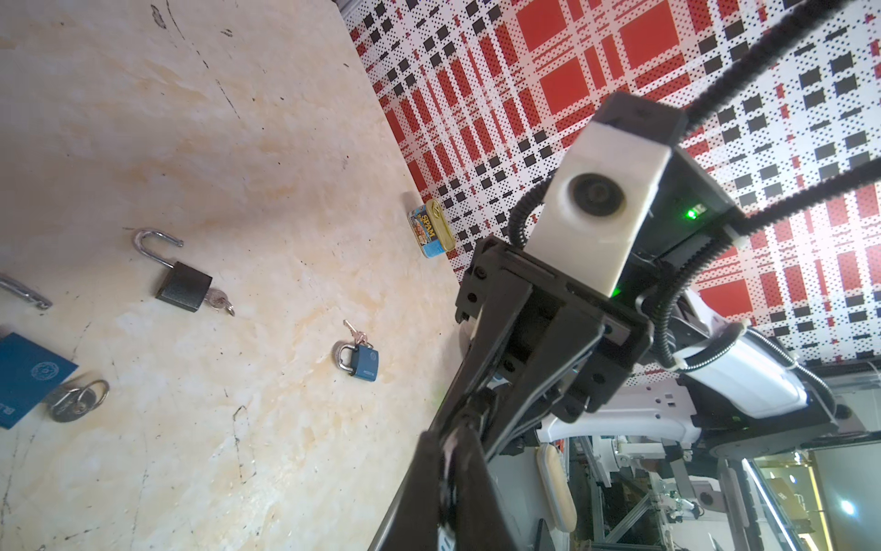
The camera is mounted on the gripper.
Query: Turned a quarter turn counterclockwise, would the dark padlock seen at (185, 285) sit above the larger blue padlock seen at (362, 368) in the picture?
Result: no
Query: Tallying items from right to left across the image, does the larger blue padlock seen at (362, 368) get tallied before the dark padlock seen at (185, 285)?
Result: yes
Query: Which wording, farther from or closer to, turns 'the larger blue padlock seen at (362, 368) is ___ the lens than the dark padlock seen at (185, 285)' into an incorrect statement?
Result: closer to
